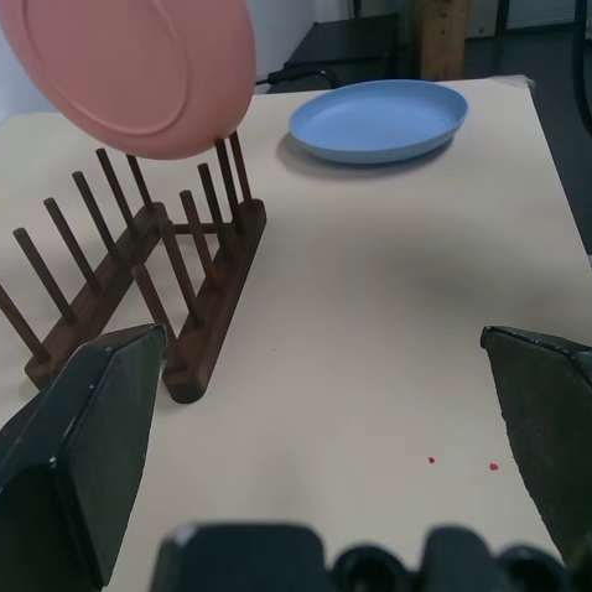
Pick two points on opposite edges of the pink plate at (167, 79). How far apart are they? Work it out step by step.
Physical size ≈ 13.4 cm
Edges: (32, 79), (254, 79)
Size in pixels = 254 − 32 = 222 px
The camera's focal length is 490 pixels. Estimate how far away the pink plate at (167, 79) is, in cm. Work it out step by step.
Depth = focal length × physical size ÷ size in pixels = 490 × 13.4 ÷ 222 = 29.6 cm
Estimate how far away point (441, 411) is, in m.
0.255
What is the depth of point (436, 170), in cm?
44.2
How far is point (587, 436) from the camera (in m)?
0.071
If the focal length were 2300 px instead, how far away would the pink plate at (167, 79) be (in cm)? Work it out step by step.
Depth = focal length × physical size ÷ size in pixels = 2300 × 13.4 ÷ 222 = 138.8 cm
